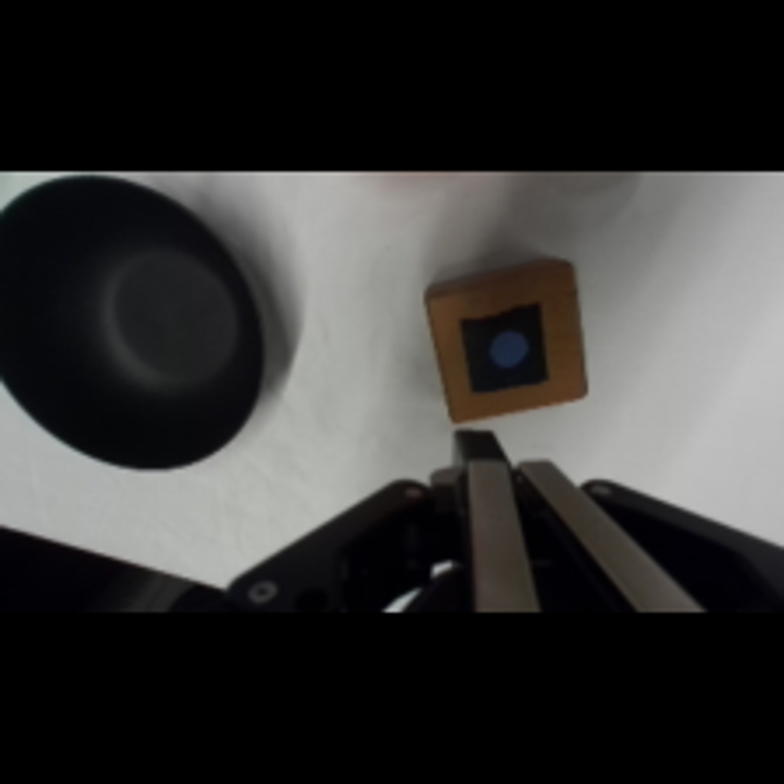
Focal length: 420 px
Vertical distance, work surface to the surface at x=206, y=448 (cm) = 5.2
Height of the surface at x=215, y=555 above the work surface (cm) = 0.0
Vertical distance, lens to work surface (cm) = 29.0
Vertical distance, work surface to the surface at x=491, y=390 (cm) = 4.5
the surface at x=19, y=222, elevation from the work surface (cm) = 5.4
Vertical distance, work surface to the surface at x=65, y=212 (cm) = 4.3
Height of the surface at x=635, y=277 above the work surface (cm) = 0.0
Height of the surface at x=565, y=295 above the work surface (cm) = 4.6
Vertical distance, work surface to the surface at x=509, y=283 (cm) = 4.3
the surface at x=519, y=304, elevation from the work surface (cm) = 4.5
